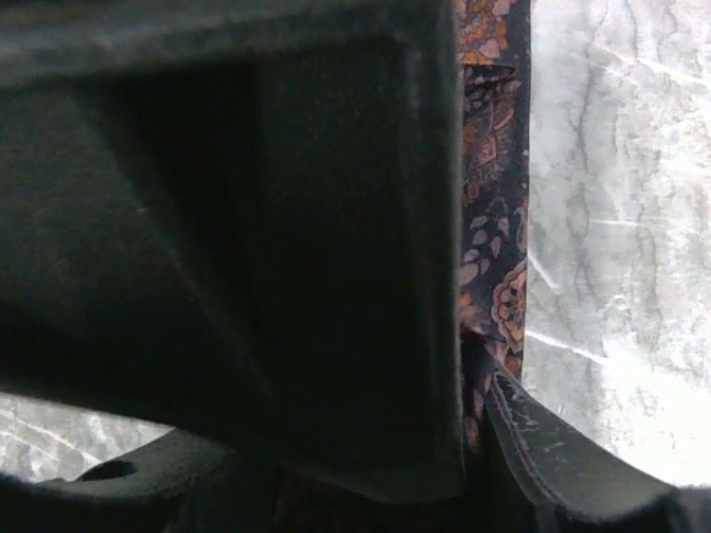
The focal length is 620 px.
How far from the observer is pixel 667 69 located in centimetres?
15.3

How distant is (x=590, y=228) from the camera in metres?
0.152

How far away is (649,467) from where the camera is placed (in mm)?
146

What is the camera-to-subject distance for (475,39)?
15.1cm

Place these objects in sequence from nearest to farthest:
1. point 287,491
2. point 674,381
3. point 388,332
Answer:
point 388,332
point 287,491
point 674,381

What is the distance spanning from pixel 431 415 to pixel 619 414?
0.096 m

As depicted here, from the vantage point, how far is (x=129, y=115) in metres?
0.044

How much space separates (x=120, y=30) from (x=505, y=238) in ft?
0.397

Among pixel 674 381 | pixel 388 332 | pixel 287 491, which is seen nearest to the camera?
pixel 388 332

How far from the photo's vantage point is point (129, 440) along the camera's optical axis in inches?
6.47

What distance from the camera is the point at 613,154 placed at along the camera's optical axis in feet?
0.502

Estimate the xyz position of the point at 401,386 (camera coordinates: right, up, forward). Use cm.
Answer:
(0.5, -1.3, 6.8)

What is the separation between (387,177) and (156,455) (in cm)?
5.5

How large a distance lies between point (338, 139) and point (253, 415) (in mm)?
36

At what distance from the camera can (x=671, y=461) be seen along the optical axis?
0.145 m

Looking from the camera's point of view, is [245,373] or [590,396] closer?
[245,373]

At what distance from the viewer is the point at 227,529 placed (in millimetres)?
73

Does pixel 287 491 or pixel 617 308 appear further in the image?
pixel 617 308

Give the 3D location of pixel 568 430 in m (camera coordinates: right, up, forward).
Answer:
(0.032, -0.025, 0.090)

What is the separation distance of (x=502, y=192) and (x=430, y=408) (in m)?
0.090

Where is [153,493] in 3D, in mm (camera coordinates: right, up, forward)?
(-20, -22, 63)

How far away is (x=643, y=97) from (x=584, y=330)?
0.202 ft

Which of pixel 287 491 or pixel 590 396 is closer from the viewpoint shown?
pixel 287 491
